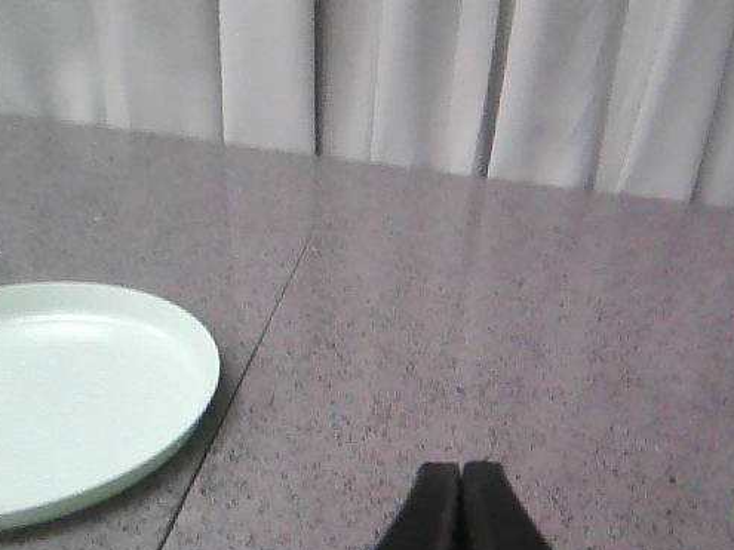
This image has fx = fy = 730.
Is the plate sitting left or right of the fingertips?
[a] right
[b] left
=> [b] left
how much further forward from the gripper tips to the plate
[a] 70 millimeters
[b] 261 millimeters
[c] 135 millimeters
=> [b] 261 millimeters
